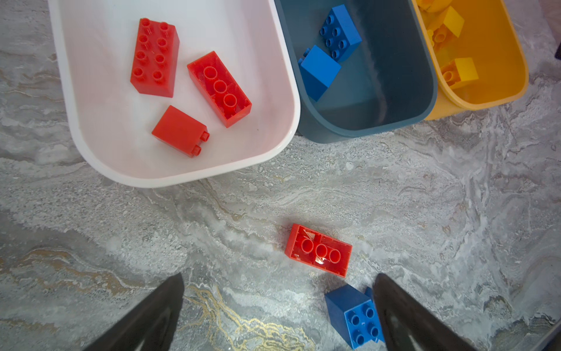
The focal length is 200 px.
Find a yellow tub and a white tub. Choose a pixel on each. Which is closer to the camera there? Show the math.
Yellow tub: pixel (488, 41), depth ≈ 28.4 cm
White tub: pixel (114, 116), depth ≈ 17.1 cm
Comparison: 17.1 < 28.4
Closer: white tub
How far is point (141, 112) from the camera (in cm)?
19.8
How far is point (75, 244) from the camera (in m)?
0.171
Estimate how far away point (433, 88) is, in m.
0.212
